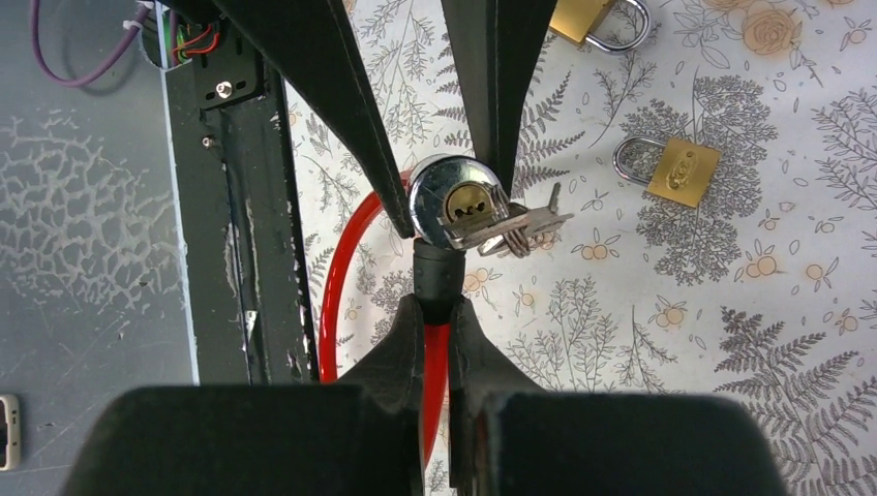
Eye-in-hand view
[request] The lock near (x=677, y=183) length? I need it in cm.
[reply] Approx. 5.8 cm
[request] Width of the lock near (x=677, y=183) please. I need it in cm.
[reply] Approx. 3.6 cm
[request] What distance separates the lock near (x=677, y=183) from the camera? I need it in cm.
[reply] Approx. 27.3 cm
